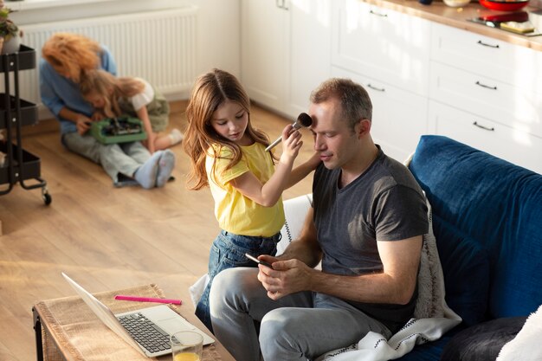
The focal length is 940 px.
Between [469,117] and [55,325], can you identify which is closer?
[55,325]

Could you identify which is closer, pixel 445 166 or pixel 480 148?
pixel 445 166

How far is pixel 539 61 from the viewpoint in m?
4.34

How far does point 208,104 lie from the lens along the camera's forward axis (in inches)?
111

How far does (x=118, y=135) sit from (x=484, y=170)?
2.95 metres

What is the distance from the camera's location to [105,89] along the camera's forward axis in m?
5.45

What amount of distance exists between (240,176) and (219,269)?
0.33 metres

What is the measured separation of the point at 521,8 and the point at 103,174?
2431mm

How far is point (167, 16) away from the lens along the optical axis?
6.12 metres

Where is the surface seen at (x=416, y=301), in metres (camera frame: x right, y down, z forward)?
(0.43, 0.36, 2.75)

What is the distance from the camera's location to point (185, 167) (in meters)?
5.39

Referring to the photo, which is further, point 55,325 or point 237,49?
point 237,49

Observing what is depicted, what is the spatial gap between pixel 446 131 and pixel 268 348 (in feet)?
8.53

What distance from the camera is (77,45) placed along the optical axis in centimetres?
539

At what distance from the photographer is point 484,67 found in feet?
15.2

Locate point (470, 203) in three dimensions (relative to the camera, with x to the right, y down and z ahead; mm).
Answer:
(604, 71, 2836)

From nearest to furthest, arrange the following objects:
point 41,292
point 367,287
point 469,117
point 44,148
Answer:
1. point 367,287
2. point 41,292
3. point 469,117
4. point 44,148

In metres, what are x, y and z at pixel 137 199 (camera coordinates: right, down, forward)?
(-0.70, 0.10, 4.92)

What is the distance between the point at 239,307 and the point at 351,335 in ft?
1.21

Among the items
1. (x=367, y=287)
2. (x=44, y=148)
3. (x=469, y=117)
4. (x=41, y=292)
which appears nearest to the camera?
(x=367, y=287)

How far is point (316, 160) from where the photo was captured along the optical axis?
296 cm

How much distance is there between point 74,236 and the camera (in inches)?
175

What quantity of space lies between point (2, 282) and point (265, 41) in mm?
2862
